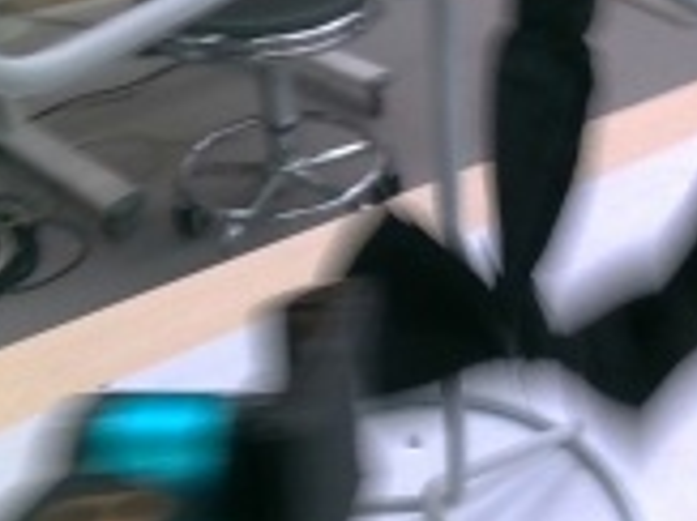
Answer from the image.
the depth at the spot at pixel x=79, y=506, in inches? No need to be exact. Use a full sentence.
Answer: Looking through the camera, the spot at pixel x=79, y=506 is about 3 in away.
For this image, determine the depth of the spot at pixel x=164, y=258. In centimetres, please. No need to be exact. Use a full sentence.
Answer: Relative to the camera, the spot at pixel x=164, y=258 sits at a depth of 161 cm.
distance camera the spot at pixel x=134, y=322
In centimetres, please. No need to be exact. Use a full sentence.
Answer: In this image, the depth of the spot at pixel x=134, y=322 is roughly 42 cm.
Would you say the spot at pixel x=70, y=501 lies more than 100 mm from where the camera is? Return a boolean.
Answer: False
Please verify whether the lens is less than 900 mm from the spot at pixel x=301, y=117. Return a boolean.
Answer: False
